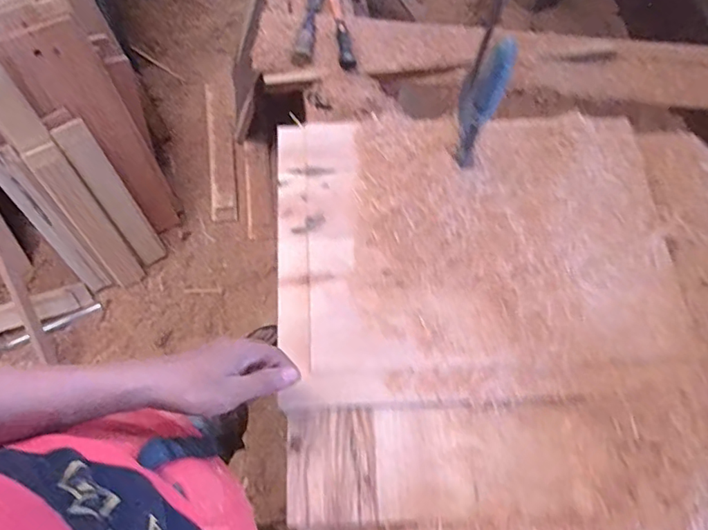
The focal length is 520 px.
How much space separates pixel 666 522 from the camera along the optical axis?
0.552 m

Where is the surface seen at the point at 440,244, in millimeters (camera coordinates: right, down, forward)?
(112, -27, 682)

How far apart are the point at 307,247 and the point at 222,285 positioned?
3.296 feet

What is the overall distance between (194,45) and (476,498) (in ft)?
6.094

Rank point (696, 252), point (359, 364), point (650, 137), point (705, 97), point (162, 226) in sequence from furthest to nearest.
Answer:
point (162, 226)
point (705, 97)
point (650, 137)
point (696, 252)
point (359, 364)

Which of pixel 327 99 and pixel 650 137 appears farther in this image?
pixel 327 99

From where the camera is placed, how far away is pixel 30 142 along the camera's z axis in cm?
125.2

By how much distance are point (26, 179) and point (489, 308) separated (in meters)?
1.212

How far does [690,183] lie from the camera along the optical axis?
74.8 cm

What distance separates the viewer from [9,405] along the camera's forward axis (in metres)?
0.363

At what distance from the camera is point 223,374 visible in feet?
1.491

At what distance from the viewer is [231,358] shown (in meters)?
0.465

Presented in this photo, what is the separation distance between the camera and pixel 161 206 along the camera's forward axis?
5.253 feet

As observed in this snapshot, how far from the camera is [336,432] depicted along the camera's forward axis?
0.603 m

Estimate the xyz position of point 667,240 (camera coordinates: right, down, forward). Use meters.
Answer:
(0.428, -0.033, 0.720)

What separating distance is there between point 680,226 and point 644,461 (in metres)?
0.328

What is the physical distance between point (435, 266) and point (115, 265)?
1.187 metres

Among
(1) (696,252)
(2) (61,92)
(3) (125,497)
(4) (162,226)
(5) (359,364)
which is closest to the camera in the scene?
(3) (125,497)

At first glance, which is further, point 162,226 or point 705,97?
point 162,226

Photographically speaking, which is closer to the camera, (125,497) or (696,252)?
(125,497)

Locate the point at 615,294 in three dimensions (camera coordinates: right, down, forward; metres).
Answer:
(0.337, 0.038, 0.676)

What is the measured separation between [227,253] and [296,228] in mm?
1022

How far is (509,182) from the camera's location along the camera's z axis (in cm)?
72.9
